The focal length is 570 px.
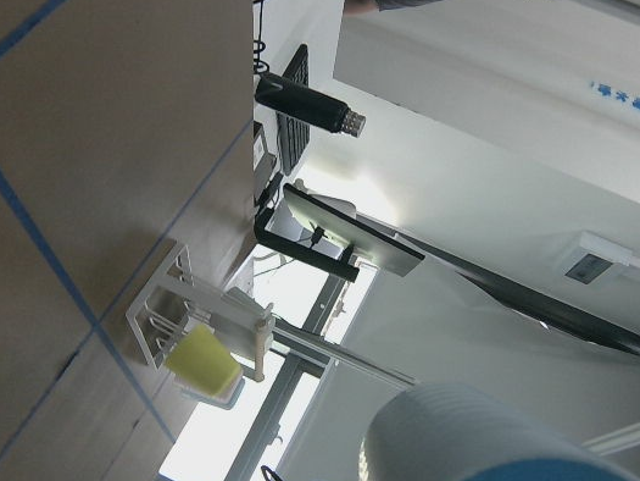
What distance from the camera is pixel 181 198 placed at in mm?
734

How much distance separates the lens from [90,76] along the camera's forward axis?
465 millimetres

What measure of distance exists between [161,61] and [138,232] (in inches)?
8.07

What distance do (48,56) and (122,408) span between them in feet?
1.947

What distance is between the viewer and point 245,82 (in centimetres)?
77.2

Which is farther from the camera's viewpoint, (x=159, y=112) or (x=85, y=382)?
(x=85, y=382)

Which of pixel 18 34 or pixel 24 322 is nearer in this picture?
pixel 18 34

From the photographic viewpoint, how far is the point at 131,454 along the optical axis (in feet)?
3.229

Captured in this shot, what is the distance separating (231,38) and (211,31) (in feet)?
0.177

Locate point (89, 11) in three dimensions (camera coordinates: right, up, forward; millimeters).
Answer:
(-175, 174, 433)

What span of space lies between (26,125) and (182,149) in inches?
10.42

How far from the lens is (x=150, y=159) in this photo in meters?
0.616

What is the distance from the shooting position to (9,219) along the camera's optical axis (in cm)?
44.6

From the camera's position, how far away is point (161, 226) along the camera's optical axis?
71.4cm

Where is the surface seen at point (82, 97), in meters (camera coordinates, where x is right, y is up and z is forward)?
(-0.194, 0.117, 0.466)

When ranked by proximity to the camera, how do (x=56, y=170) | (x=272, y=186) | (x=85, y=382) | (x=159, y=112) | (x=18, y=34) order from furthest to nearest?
(x=272, y=186) > (x=85, y=382) > (x=159, y=112) > (x=56, y=170) > (x=18, y=34)

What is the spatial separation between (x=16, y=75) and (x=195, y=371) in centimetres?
48.6

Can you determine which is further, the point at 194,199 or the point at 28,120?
the point at 194,199

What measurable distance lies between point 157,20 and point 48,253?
0.766 feet

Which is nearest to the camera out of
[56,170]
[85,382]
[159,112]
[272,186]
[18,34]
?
[18,34]

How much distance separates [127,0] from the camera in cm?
47.0

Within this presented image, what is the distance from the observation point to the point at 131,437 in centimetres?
94.6

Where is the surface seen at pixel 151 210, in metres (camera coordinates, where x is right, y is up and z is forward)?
(-0.198, 0.035, 0.669)
